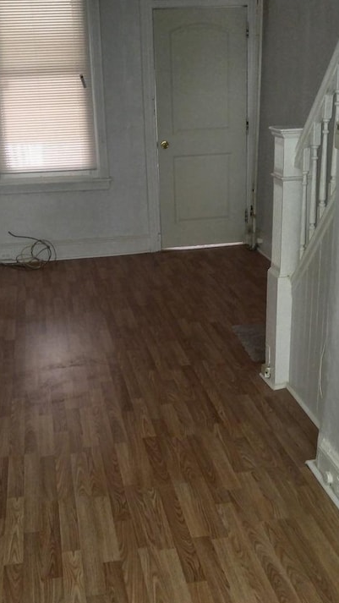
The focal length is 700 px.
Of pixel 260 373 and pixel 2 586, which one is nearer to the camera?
pixel 2 586

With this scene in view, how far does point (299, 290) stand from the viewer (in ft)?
11.5

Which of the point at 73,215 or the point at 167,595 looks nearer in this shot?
the point at 167,595

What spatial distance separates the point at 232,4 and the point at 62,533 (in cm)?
499

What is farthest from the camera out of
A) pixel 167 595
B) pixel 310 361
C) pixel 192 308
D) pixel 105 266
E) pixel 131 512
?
pixel 105 266

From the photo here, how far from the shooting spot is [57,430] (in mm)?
3343

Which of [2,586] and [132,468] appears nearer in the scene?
[2,586]

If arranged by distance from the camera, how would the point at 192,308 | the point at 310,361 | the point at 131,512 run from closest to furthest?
1. the point at 131,512
2. the point at 310,361
3. the point at 192,308

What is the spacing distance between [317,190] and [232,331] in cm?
132

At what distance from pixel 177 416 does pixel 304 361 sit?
2.28 ft

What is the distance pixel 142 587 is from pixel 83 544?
33 centimetres

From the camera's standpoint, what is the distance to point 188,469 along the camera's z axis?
298 cm

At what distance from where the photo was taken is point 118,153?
6265 mm

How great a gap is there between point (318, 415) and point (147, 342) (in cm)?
141

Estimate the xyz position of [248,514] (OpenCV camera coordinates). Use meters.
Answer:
(0.31, 0.83, 2.66)

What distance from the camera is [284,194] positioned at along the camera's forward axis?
3.44 m

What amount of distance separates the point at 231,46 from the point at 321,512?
467 cm

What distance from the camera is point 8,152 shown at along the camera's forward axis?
20.1 ft

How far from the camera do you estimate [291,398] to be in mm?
3580

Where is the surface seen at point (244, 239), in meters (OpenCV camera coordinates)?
(0.71, -0.58, 6.71)

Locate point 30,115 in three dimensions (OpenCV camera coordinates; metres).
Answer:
(-1.18, -1.57, 6.06)

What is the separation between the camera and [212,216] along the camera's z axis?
260 inches

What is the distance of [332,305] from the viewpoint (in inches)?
106
